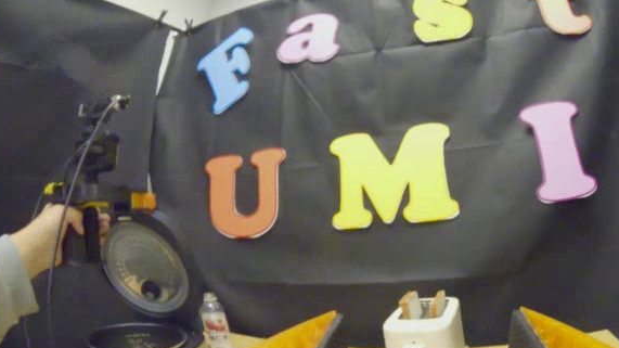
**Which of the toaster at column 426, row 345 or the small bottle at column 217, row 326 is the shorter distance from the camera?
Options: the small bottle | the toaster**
the toaster

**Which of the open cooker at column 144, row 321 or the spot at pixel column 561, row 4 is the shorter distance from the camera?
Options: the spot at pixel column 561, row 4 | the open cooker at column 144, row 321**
the open cooker at column 144, row 321

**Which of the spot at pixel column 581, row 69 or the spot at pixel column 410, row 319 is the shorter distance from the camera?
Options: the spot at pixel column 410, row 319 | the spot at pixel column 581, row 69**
the spot at pixel column 410, row 319

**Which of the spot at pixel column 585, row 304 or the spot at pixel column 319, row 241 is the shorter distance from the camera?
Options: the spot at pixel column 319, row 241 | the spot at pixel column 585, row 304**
the spot at pixel column 585, row 304

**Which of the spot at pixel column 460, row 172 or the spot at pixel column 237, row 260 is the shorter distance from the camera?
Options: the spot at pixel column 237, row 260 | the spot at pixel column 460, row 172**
the spot at pixel column 460, row 172

